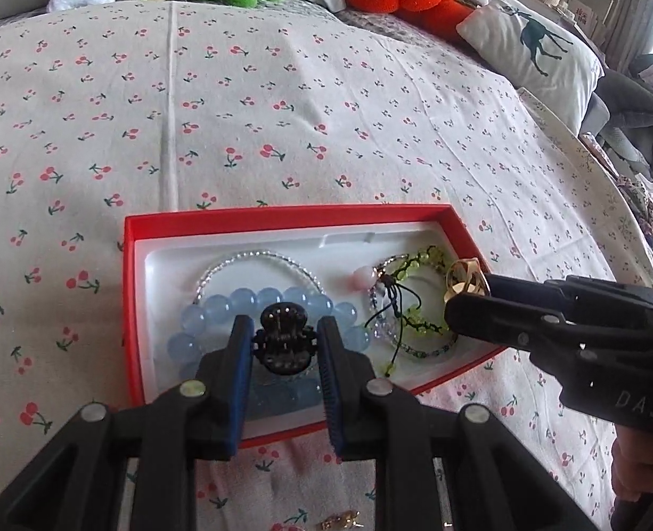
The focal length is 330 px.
For the log: distance between pixel 200,99 and pixel 389,180? I need it in centimetres. Reply in plain English. A string stretched from pixel 200,99 to pixel 389,180 would measure 17.1 centimeters.
Estimate how far from the lens pixel 41,444 is. I need it in centimetres. Reply in plain English. The distance between the lens and pixel 41,444 is 8.5 centimeters.
What distance separates pixel 75,250 from the camera? I need it in centimetres. Reply in plain English. The estimated depth of pixel 75,250 from the camera is 13.9 centimeters.
Who is nearer to the camera, pixel 269,94 or pixel 406,345? Reply in plain English. Comparing pixel 269,94 and pixel 406,345, the smaller distance from the camera belongs to pixel 406,345.
Estimate how far from the lens pixel 389,180 is. I need it in centimetres. Reply in plain English. The camera is separated from pixel 389,180 by 25.1 centimeters.
Is pixel 200,99 less than 20 centimeters from the camera? No
Need depth of pixel 140,26 from the camera. I need it in centimetres. Reply in plain English. Relative to the camera, pixel 140,26 sits at a depth of 22.6 centimeters.
